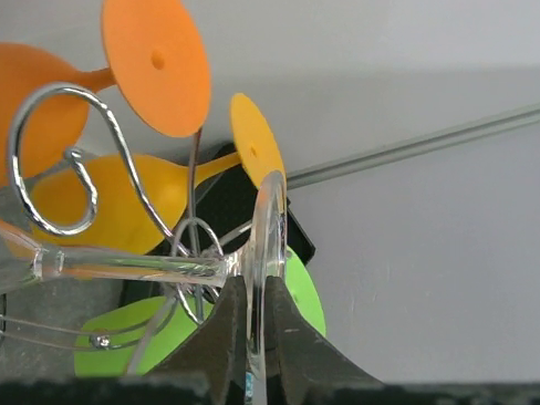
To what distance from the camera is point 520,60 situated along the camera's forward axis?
2.224 ft

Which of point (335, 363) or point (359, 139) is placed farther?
point (359, 139)

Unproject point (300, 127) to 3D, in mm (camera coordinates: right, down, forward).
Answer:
(48, -119, 775)

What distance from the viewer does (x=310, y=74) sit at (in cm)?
61.8

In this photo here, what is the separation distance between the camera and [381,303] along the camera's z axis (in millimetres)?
916

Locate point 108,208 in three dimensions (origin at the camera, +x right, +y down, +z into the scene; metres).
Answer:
(-0.110, 0.004, 0.325)

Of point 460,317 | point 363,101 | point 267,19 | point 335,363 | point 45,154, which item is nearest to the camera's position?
point 335,363

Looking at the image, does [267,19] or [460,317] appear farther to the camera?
[460,317]

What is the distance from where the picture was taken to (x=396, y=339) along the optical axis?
2.935 ft

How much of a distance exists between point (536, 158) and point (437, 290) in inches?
11.57

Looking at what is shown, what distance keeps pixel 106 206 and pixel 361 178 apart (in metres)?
0.71

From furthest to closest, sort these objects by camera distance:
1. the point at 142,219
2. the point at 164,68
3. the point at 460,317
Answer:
the point at 460,317, the point at 142,219, the point at 164,68

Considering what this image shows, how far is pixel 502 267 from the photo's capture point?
84.8cm

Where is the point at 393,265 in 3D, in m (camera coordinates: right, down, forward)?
(0.238, 0.121, 0.921)

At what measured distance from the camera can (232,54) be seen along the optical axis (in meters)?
0.54

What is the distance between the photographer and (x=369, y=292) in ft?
3.05

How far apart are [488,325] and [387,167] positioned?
0.35 m

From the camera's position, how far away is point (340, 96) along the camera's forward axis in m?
0.69

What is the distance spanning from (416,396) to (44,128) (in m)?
0.26

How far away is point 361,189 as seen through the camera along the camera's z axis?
38.14 inches

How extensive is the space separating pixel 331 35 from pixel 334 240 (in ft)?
1.67

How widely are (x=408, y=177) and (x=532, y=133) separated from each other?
0.23 metres

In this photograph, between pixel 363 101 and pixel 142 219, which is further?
pixel 363 101
